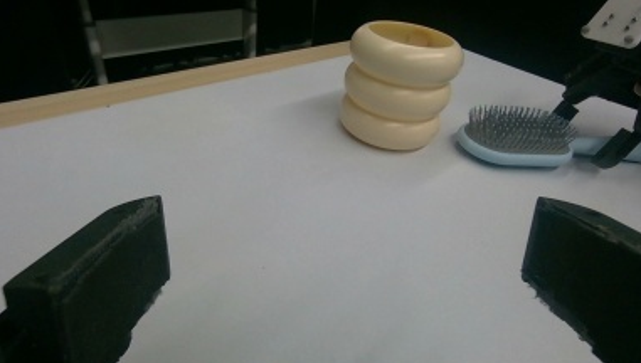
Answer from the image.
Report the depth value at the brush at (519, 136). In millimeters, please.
It's 362 mm away.
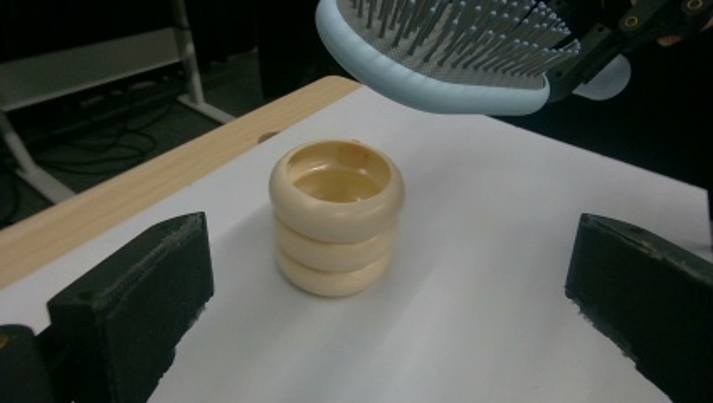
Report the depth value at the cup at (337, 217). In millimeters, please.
It's 243 mm away.
